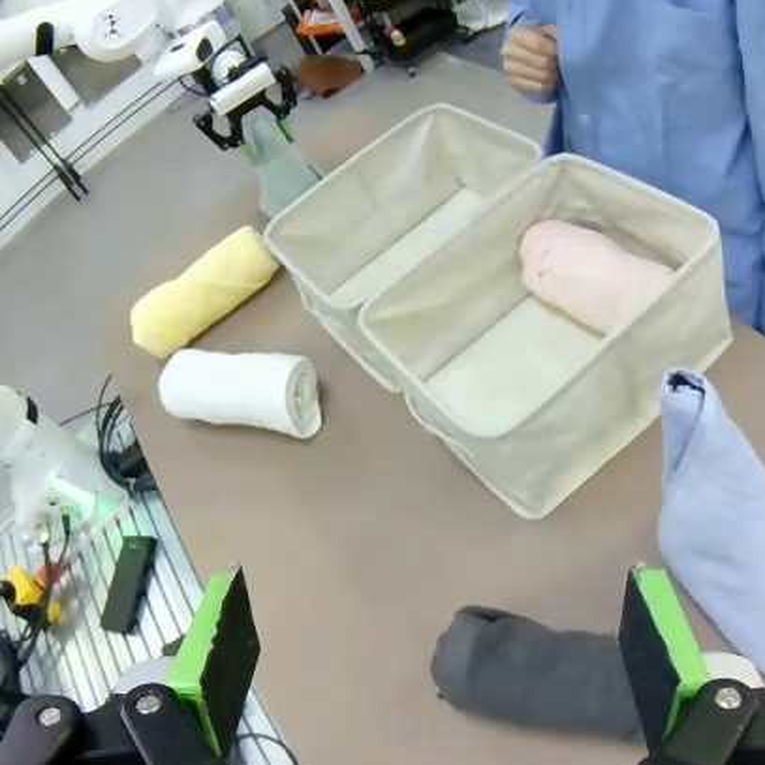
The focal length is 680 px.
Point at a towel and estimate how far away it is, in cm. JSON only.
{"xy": [574, 264], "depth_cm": 64.3}
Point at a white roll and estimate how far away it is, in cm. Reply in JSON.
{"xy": [226, 390], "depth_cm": 74.9}
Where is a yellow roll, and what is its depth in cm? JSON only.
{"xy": [226, 277], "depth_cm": 89.2}
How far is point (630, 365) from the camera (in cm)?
54.1
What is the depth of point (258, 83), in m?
0.70
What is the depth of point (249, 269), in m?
0.90
